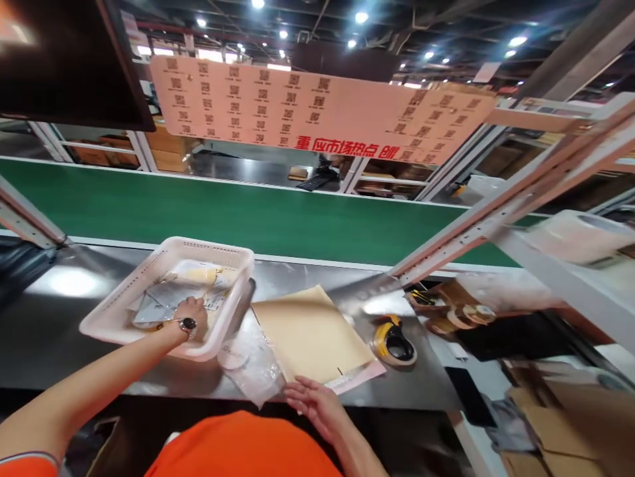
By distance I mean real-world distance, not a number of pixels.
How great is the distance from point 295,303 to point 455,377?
63.2cm

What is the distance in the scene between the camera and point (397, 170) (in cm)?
187.6

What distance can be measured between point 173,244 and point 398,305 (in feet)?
3.048

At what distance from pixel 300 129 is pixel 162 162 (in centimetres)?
152.9

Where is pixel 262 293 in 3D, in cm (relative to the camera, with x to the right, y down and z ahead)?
(-21.1, 27.7, 76.3)

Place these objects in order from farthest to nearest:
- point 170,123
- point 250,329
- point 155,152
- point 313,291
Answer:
1. point 155,152
2. point 313,291
3. point 250,329
4. point 170,123

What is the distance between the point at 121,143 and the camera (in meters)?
1.360

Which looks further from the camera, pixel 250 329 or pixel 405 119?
pixel 250 329

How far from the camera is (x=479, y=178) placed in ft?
8.210

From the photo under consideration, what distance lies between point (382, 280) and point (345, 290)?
0.682ft

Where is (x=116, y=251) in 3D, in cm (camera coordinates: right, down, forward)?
(-108.6, 9.8, 93.5)

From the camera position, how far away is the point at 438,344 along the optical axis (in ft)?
2.912

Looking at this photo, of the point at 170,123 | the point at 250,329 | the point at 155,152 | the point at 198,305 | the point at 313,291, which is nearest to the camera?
the point at 170,123

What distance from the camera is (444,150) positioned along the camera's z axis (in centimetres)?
50.4

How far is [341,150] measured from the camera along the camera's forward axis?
1.532ft

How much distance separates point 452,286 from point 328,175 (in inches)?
55.86

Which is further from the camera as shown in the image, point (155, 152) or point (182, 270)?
point (155, 152)

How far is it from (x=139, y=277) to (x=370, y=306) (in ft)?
2.722

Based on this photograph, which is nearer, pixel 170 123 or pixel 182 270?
pixel 170 123

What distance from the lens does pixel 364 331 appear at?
79.3 centimetres

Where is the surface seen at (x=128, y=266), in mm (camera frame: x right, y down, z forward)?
(-801, 162, 742)

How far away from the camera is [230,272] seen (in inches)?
28.62

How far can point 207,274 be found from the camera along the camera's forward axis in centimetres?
68.2
